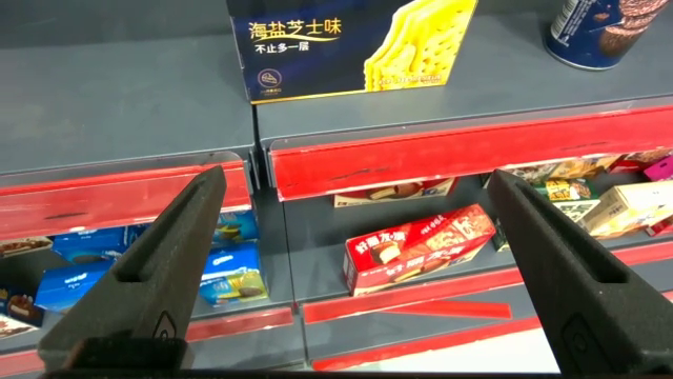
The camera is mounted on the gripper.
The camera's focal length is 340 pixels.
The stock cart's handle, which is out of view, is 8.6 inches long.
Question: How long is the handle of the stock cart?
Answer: 8.6 inches

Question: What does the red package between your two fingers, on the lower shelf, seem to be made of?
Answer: Cardboard

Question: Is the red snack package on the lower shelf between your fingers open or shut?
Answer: It appears to be shut.

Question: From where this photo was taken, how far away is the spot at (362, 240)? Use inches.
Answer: 19

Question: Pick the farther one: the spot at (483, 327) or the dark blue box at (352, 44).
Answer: spot at (483, 327)

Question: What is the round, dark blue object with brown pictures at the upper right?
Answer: A can or canister

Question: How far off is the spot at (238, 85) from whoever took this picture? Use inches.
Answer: 10

